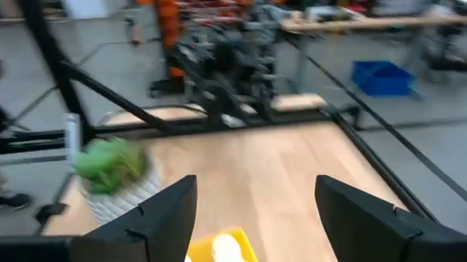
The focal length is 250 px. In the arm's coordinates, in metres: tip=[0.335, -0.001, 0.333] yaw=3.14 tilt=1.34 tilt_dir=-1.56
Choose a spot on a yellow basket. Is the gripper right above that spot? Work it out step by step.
Yellow basket: at (201, 246)
Spot straight below the gripper: below the picture
Gap right in the picture: about -0.076 m
Gap up in the picture: about 0.160 m
Picture right, in the arm's axes = (cos(yaw), sin(yaw)) = (cos(3.14), sin(3.14)) = (-1.000, 0.002)
Picture up, in the arm's axes = (-sin(yaw), cos(yaw)) = (-0.002, -1.000)
Move = gap right * picture right + gap up * picture up = -0.076 * (-1.000, 0.002) + 0.160 * (-0.002, -1.000) = (0.076, -0.160) m
New position = tip + move = (0.335, -0.001) + (0.076, -0.160) = (0.411, -0.161) m
Length of the move = sqrt(0.076^2 + (-0.160)^2) = 0.177 m
Lined up (within 0.02 m)? 0.177 >= 0.02, so no
